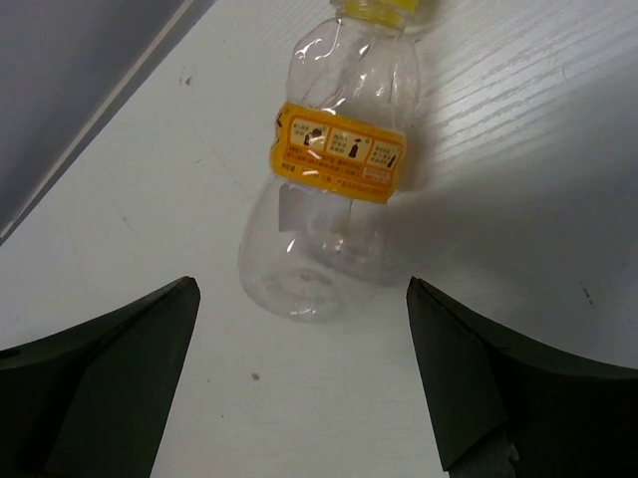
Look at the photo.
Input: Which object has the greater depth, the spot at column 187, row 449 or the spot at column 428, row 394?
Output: The spot at column 187, row 449
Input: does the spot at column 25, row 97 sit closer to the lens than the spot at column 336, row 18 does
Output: No
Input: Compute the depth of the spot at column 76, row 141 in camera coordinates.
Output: 324 mm
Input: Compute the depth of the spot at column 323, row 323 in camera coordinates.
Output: 241 mm
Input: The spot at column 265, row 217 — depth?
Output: 240 mm
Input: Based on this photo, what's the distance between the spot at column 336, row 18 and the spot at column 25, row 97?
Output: 224 mm
